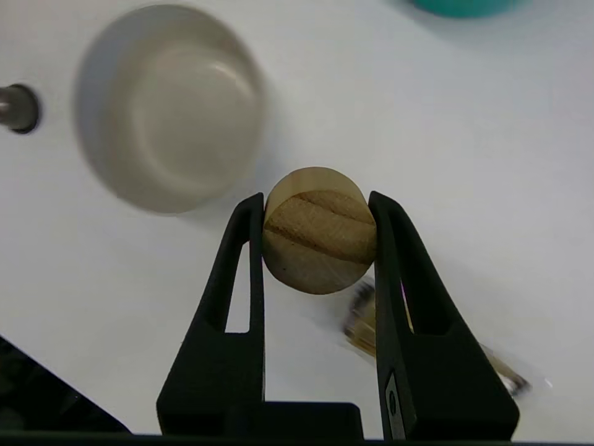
| depth to the bowl at x=170, y=106 | 27.4 cm |
| the bowl at x=170, y=106–the spot at x=528, y=183 distance | 24.3 cm |
| the tan wooden cylinder at x=318, y=230 depth from viewpoint | 11.6 cm |
| measured depth of the spot at x=528, y=183 | 26.7 cm |
| estimated depth of the spot at x=147, y=344 | 30.1 cm |
